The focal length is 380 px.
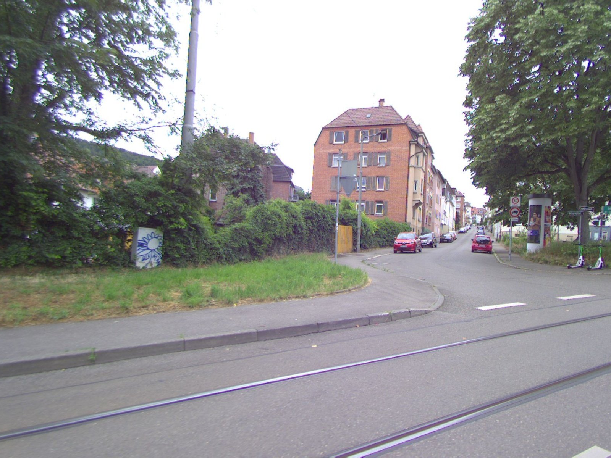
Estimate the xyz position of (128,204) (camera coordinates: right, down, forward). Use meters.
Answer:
(-5.11, -0.68, 11.18)

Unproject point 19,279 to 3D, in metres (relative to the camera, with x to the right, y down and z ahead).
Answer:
(-5.99, 1.03, 8.19)

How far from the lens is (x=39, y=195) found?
9444 mm

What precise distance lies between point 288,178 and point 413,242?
4133 centimetres

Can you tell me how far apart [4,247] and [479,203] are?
34.2 metres

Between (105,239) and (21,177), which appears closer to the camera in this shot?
(21,177)

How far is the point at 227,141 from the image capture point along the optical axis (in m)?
12.6

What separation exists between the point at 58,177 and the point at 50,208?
767 millimetres

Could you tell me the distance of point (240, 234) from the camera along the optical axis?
1462cm

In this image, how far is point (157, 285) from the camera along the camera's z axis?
785cm

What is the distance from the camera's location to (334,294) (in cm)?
818

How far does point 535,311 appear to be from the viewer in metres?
7.16

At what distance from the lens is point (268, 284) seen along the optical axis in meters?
8.13

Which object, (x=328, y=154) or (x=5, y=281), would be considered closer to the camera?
(x=5, y=281)

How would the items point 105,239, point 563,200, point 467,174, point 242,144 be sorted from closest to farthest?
point 105,239, point 242,144, point 467,174, point 563,200

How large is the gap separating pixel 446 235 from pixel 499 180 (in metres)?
37.4

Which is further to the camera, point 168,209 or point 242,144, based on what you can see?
point 242,144

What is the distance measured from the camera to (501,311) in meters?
7.20

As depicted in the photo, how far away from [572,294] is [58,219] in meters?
13.4

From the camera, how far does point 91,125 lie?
12.6m

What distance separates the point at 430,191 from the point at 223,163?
6242 centimetres

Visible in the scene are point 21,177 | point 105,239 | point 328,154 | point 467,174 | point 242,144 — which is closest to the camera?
point 21,177

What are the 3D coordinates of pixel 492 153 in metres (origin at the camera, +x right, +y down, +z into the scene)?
(9.58, -3.71, 18.87)
